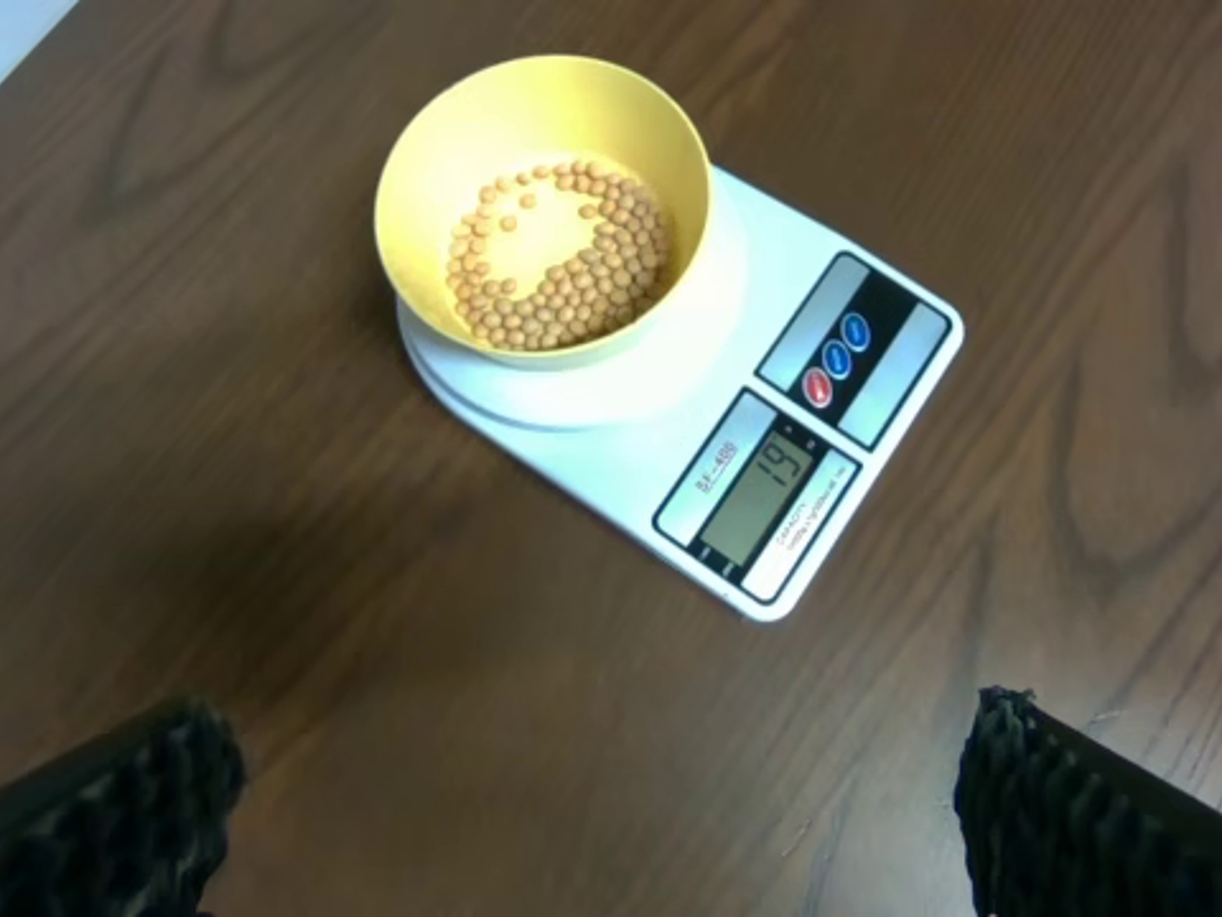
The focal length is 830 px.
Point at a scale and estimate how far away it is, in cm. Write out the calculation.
Pixel: (719, 434)
Edges: (571, 495), (770, 196)
Apparent size = sqrt((770 - 571)^2 + (495 - 196)^2) = 359 px
Real size: about 15.2 cm
Depth = focal length * real size / apparent size = 830 * 15.2 / 359 = 35.1 cm
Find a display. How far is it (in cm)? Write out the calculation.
Pixel: (782, 462)
Edges: (721, 551), (794, 444)
Apparent size = sqrt((794 - 721)^2 + (551 - 444)^2) = 130 px
Real size: about 5.1 cm
Depth = focal length * real size / apparent size = 830 * 5.1 / 130 = 32.6 cm
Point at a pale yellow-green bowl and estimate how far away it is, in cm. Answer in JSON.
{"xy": [543, 110], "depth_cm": 32.0}
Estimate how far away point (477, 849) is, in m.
0.303
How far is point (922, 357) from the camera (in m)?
0.330
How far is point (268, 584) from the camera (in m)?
0.340
